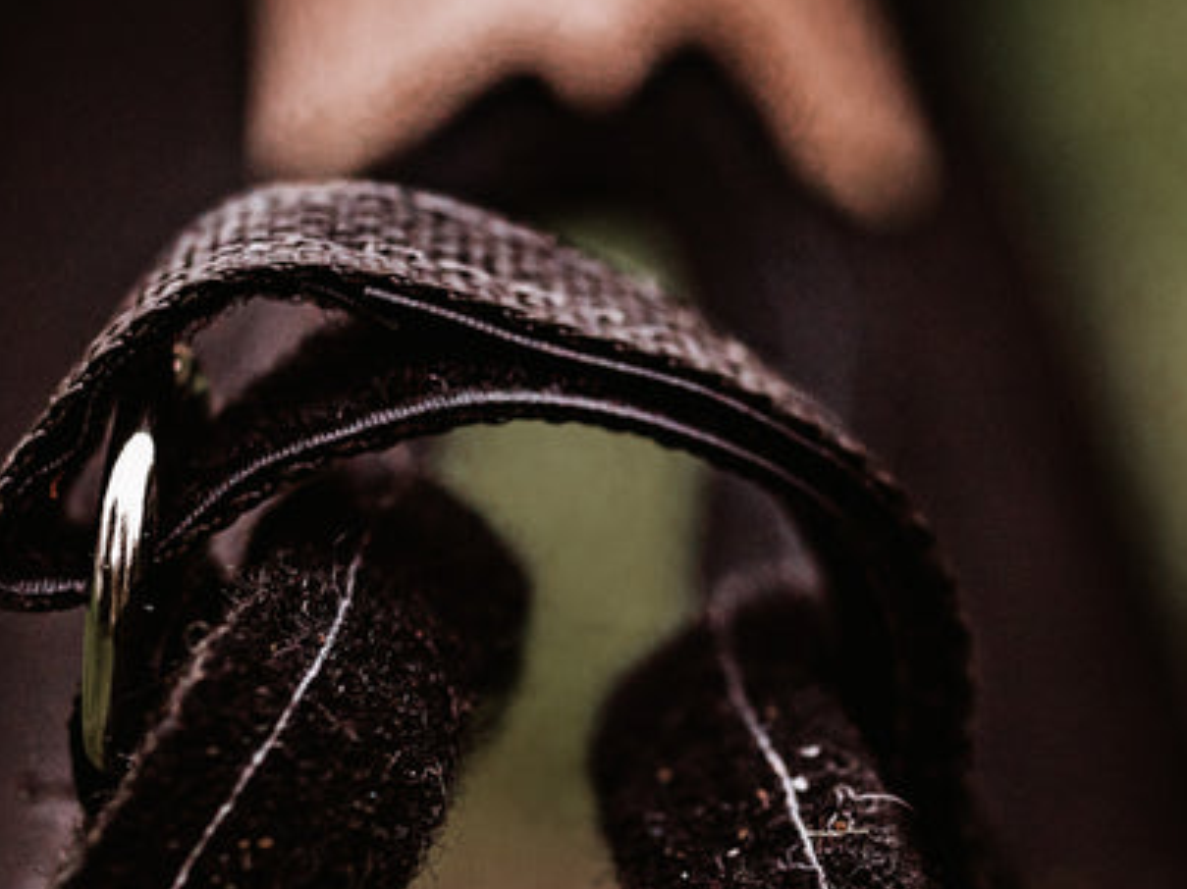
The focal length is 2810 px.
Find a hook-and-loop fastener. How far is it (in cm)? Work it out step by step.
Location: (475, 366)
Edge pixels: (104, 331), (926, 534)
Size in pixels = √((926 - 104)² + (534 - 331)²) = 847 px
True size ≈ 5.5 cm
Distance = focal length × true size / size in pixels = 2810 × 5.5 / 847 = 18.2 cm
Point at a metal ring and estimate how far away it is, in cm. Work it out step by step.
Location: (113, 584)
Edge pixels: (86, 763), (136, 428)
Size in pixels = √((136 - 86)² + (763 - 428)²) = 339 px
True size ≈ 2.2 cm
Distance = focal length × true size / size in pixels = 2810 × 2.2 / 339 = 18.2 cm
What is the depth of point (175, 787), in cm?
17.2
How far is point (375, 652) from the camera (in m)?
0.18
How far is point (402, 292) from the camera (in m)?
0.18
